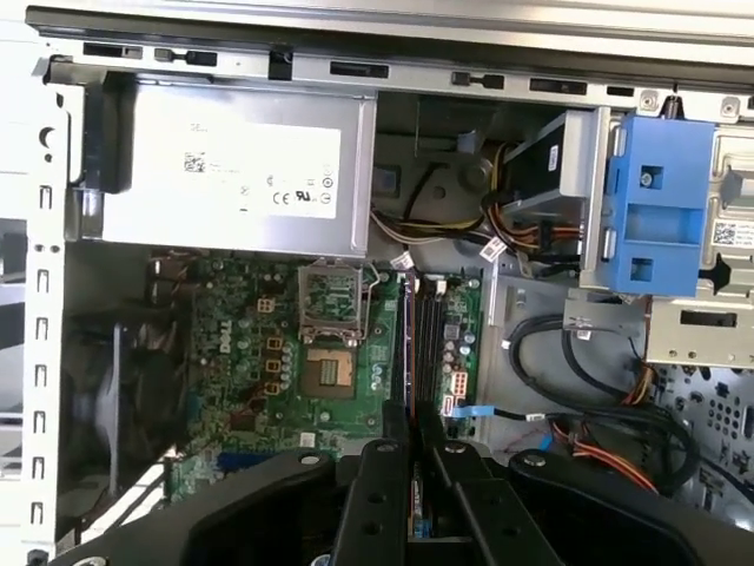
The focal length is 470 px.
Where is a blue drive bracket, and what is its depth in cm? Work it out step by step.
Location: (657, 177)
Edges: (645, 292), (664, 119)
Size in pixels = sqrt((664 - 645)**2 + (292 - 119)**2) = 174 px
Actual size ~ 8.0 cm
Depth = focal length * actual size / size in pixels = 470 * 8.0 / 174 = 21.6 cm
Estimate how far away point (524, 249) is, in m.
0.350
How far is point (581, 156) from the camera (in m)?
0.223
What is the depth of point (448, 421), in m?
0.375
